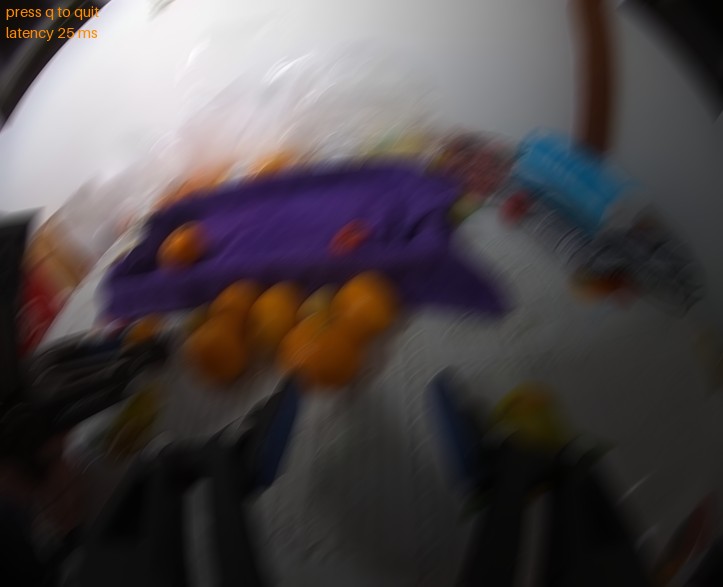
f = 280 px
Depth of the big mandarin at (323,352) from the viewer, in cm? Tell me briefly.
Around 13.1 cm.
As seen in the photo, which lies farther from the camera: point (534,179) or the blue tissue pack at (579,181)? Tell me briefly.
Point (534,179) is further.
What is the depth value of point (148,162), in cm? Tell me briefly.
The camera is 28.1 cm from point (148,162).
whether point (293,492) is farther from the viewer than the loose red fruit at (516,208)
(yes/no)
no
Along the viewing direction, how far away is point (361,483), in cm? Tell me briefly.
It's 10.8 cm away.
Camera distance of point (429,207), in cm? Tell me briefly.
19.3 cm from the camera.
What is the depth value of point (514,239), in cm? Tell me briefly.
Estimated at 22.4 cm.
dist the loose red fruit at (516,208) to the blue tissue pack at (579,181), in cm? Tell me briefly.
roughly 8.5 cm
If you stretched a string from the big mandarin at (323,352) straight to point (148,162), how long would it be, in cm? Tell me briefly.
Just about 42.1 cm.
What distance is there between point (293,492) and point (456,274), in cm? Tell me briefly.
About 15.3 cm.
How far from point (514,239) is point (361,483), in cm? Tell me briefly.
They're about 23.0 cm apart.
